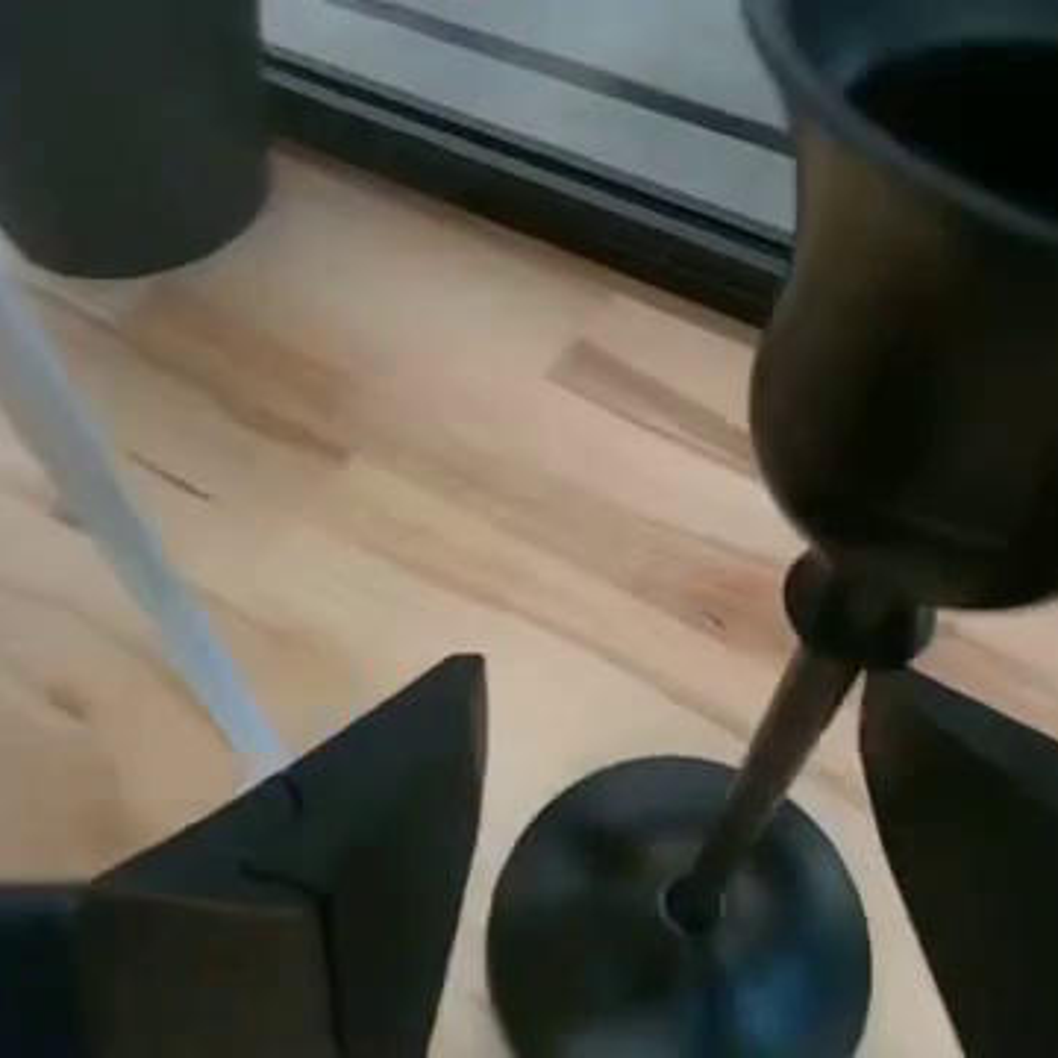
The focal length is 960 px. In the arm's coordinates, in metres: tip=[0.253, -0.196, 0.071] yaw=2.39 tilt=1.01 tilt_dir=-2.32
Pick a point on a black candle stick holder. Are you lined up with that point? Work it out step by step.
Black candle stick holder: pixel (806, 706)
Spot straight below the gripper: (684, 697)
Gap right in the picture ≈ 0.008 m
Gap up in the picture ≈ -0.013 m
Picture right, in the arm's axes = (cos(yaw), sin(yaw)) = (cos(2.39), sin(2.39)) = (-0.731, 0.683)
Picture up, in the arm's axes = (-sin(yaw), cos(yaw)) = (-0.683, -0.731)
Move = gap right × picture right + gap up × picture up = 0.008 × (-0.731, 0.683) + (-0.013) × (-0.683, -0.731) = (0.003, 0.015) m
Target = tip + move = (0.253, -0.196) + (0.003, 0.015) = (0.256, -0.181) m
Distance to move = √(0.003² + 0.015²) = 0.015 m
Lined up (within 0.02 m)? 0.015 < 0.02, so yes
